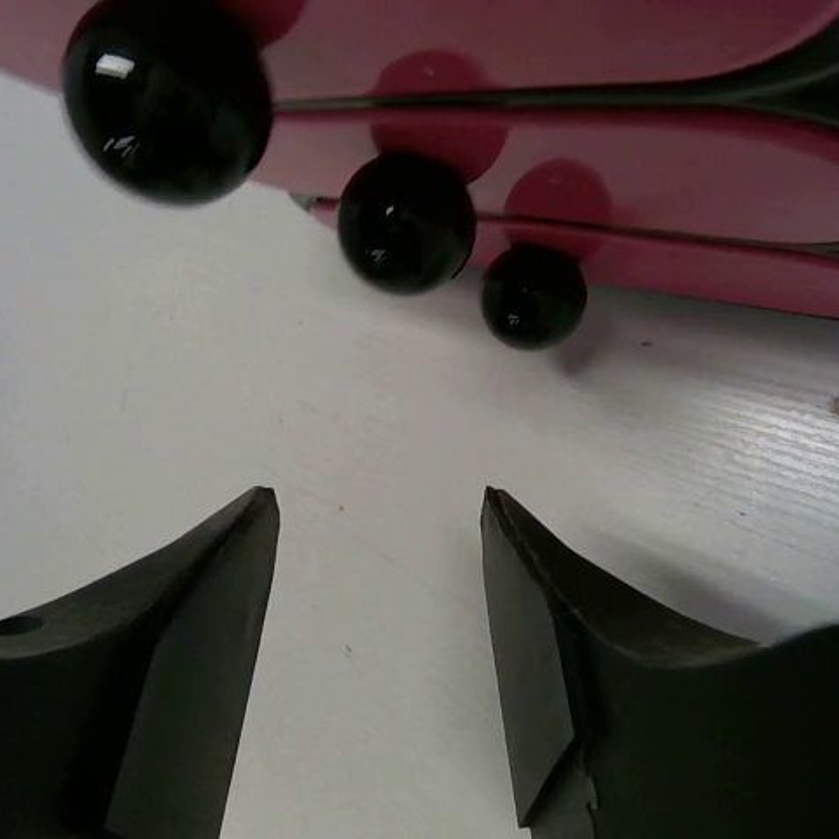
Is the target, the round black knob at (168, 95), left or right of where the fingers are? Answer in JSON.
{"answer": "left"}
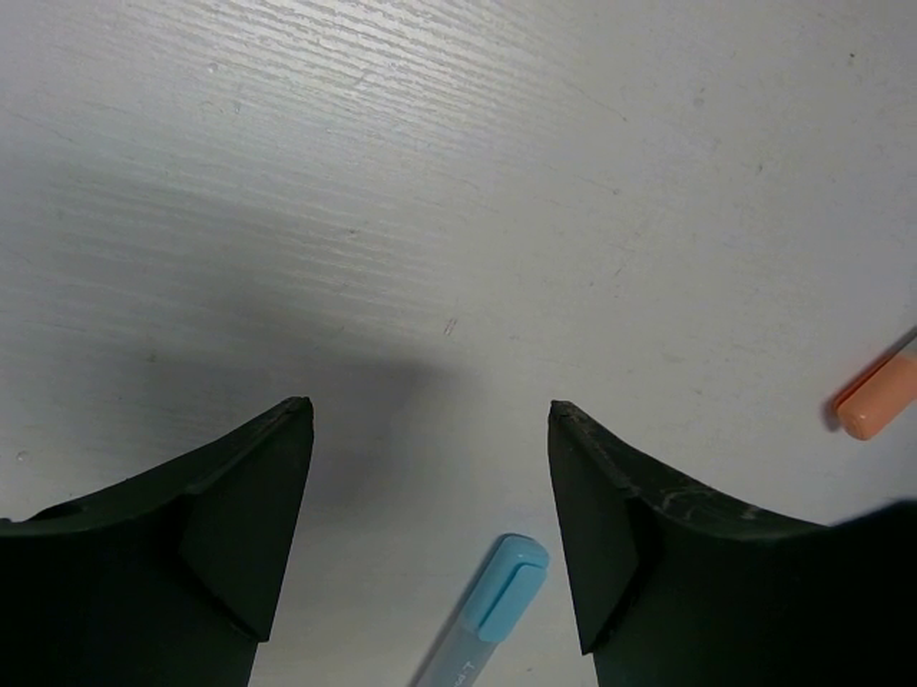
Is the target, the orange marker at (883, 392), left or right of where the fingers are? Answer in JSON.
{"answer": "right"}
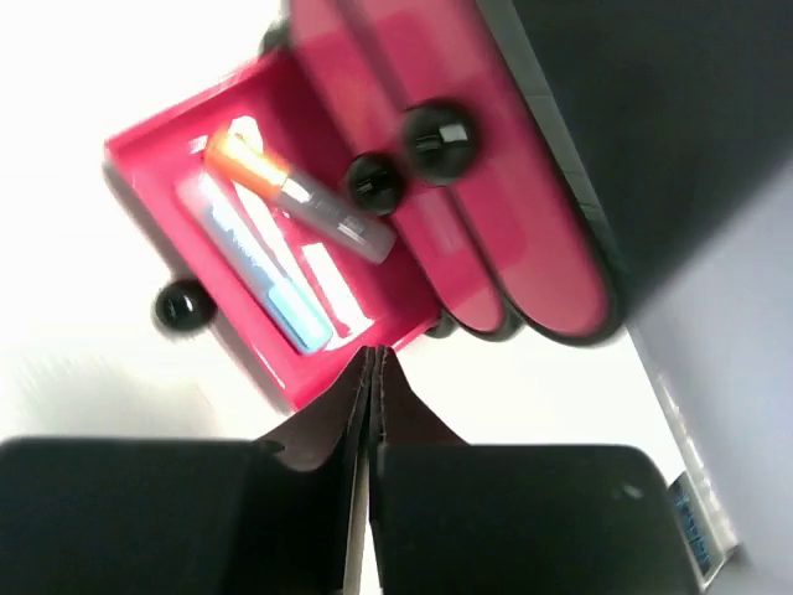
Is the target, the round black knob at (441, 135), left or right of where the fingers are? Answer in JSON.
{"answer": "right"}
